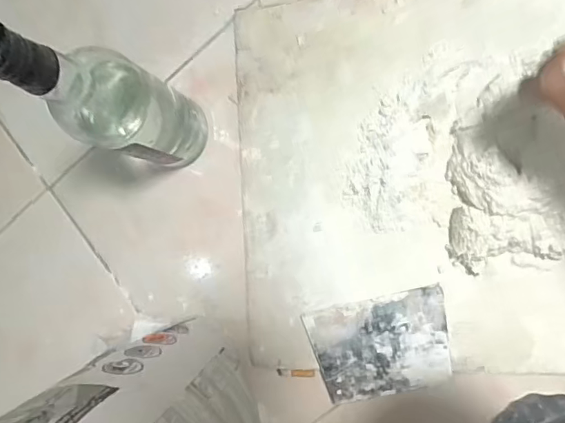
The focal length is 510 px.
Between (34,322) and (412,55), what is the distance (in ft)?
1.678

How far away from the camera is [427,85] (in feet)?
1.617

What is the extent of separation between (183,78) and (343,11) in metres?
0.186

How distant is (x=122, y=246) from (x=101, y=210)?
0.048 metres

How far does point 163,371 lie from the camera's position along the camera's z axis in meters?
0.418

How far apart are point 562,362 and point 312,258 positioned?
26.3 centimetres

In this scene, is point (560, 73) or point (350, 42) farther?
point (350, 42)

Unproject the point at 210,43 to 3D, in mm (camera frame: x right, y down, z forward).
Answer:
(-78, -183, 570)

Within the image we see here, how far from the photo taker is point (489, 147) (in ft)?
1.549

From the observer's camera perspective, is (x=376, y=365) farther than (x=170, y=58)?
No

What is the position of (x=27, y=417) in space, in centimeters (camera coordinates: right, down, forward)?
(-16.4, 13.4, 32.7)

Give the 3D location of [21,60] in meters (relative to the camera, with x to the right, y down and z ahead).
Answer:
(-0.159, -0.092, 0.322)

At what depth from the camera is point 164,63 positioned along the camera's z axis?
0.574 meters

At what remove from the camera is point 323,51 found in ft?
1.755

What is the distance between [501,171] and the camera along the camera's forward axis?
466 mm

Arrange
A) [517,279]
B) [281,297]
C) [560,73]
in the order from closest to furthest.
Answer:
[560,73], [517,279], [281,297]

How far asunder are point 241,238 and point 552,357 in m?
0.334

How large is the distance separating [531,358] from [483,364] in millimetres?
45

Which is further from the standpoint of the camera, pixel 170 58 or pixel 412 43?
pixel 170 58

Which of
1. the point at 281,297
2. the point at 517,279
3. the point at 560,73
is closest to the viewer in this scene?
the point at 560,73

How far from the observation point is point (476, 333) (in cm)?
49.5

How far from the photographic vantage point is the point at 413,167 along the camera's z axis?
50.9cm

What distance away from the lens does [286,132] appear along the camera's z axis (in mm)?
542
